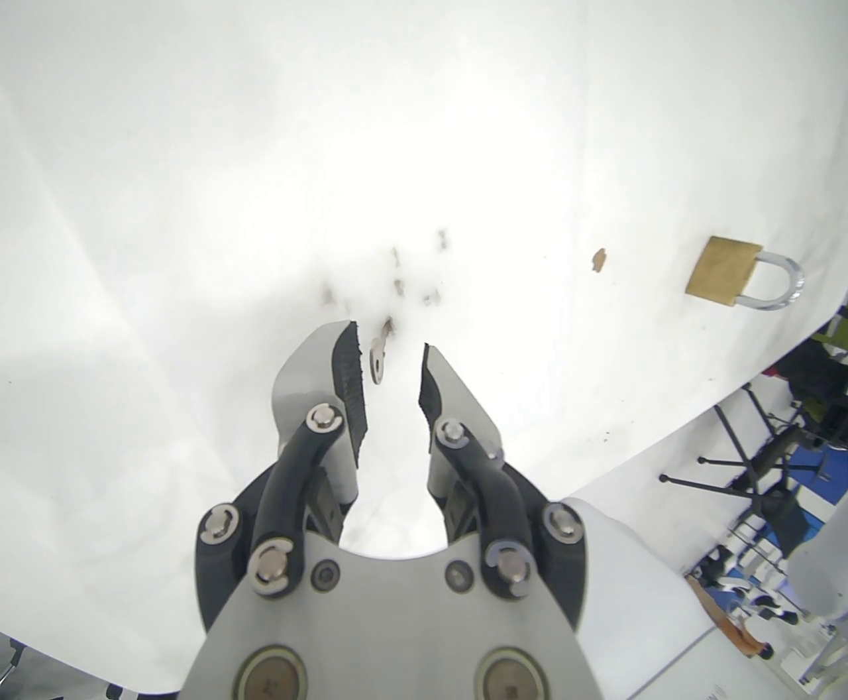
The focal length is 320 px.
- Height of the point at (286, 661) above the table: 4.2 inches
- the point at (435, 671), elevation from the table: 4.6 inches
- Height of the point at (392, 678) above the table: 4.5 inches
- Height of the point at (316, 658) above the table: 4.2 inches
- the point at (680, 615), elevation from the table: 4.7 inches
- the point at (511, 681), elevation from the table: 4.8 inches
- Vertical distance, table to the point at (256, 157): 0.0 inches
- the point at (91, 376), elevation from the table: 0.0 inches
